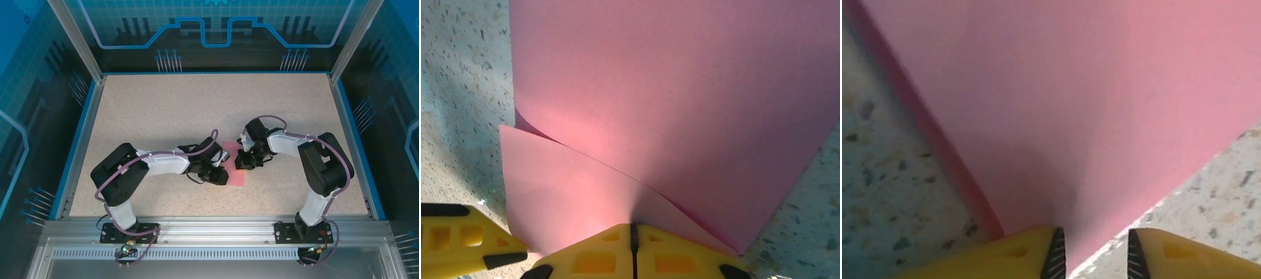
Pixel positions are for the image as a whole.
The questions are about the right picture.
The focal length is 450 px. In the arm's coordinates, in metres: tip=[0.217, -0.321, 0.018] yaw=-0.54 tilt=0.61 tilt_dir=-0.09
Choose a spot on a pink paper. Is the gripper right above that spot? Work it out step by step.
Pink paper: pixel (1055, 26)
Spot straight below the gripper: (1074, 230)
Gap right in the image ≈ -0.004 m
Gap up in the image ≈ 0.045 m
Image right, in the arm's axes = (cos(yaw), sin(yaw)) = (cos(-0.54), sin(-0.54)) = (0.858, -0.514)
Image up, in the arm's axes = (-sin(yaw), cos(yaw)) = (0.514, 0.858)
Move = gap right × image right + gap up × image up = -0.004 × (0.858, -0.514) + 0.045 × (0.514, 0.858) = (0.020, 0.041) m
Target = tip + move = (0.217, -0.321) + (0.020, 0.041) = (0.237, -0.280) m
Length of the move = √(0.020² + 0.041²) = 0.046 m
Lined up (within 0.02 m)? 0.046 ≥ 0.02, so no
